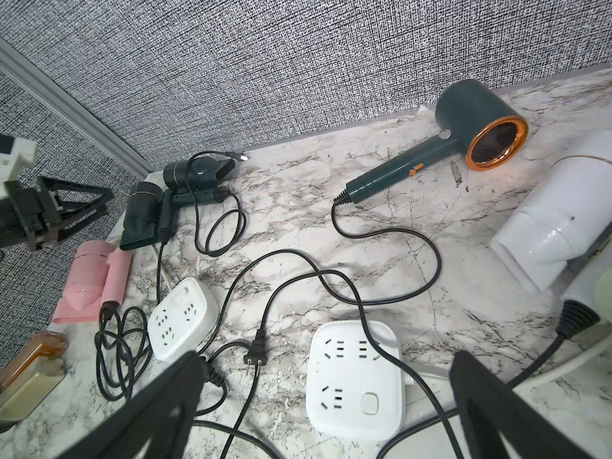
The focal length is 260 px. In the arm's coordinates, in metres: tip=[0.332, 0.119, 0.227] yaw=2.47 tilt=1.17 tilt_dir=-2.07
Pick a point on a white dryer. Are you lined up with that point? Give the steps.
White dryer: at (574, 198)
Spot straight below the gripper: (405, 413)
Error right in the picture ≈ 0.188 m
Error up in the picture ≈ 0.148 m
Picture right, in the arm's axes = (cos(yaw), sin(yaw)) = (cos(2.47), sin(2.47)) = (-0.783, 0.622)
Picture up, in the arm's axes = (-sin(yaw), cos(yaw)) = (-0.622, -0.783)
Move = error right * picture right + error up * picture up = 0.188 * (-0.783, 0.622) + 0.148 * (-0.622, -0.783) = (-0.239, 0.001) m
New position = tip + move = (0.332, 0.119) + (-0.239, 0.001) = (0.093, 0.120) m
Length of the move = sqrt((-0.239)^2 + 0.001^2) = 0.239 m
Lined up (within 0.02 m)? 0.239 >= 0.02, so no
